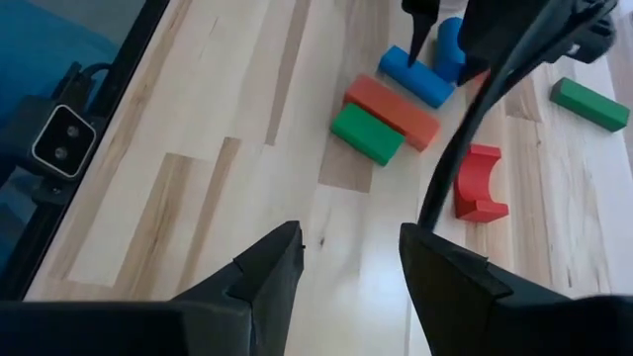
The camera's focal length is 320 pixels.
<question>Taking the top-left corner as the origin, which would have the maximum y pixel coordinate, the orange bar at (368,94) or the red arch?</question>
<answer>the red arch</answer>
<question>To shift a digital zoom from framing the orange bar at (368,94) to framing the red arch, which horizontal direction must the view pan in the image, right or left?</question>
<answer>right</answer>
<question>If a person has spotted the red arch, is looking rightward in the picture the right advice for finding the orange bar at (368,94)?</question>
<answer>no</answer>
